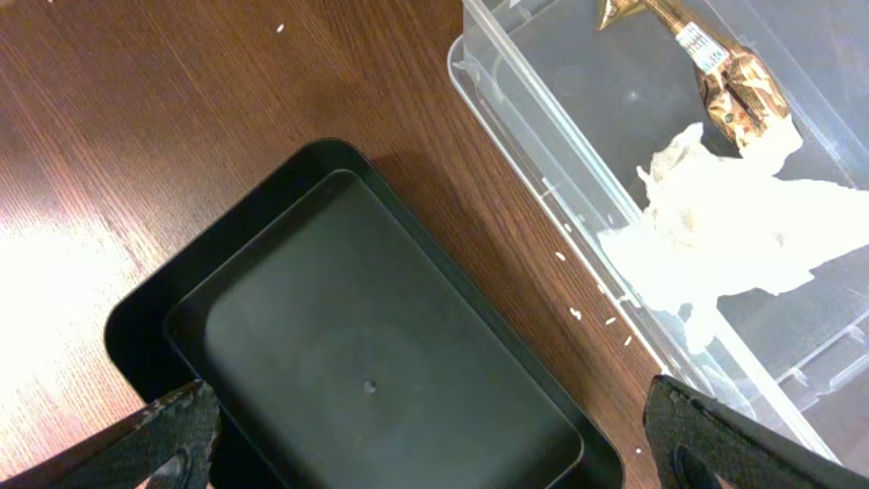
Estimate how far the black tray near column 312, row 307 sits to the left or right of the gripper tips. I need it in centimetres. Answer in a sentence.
To be in line with the black tray near column 312, row 307, the fingertips should slide 8.2 cm left.

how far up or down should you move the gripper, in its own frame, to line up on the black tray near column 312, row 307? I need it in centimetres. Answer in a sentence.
The up/down offset of the black tray near column 312, row 307 from the tool axis, in the gripper's frame, is 9.5 cm down.

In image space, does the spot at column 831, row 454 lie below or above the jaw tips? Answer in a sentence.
The spot at column 831, row 454 appears below the jaw tips in the picture.

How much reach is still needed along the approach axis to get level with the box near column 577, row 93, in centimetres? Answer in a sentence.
Measured along the approach axis, the fingertips are short of the box near column 577, row 93 by 24.7 cm.

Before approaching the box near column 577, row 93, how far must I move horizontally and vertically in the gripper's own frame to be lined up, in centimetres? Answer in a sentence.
To center the box near column 577, row 93 on the tool axis, the gripper moves 9.8 cm right and 3.4 cm up.

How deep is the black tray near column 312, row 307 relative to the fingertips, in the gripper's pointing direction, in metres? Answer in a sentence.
The gripper's remaining advance to be level with the black tray near column 312, row 307 is 0.176 m.

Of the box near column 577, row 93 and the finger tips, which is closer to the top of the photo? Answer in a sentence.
The box near column 577, row 93 is nearer the top of the photo than the finger tips.

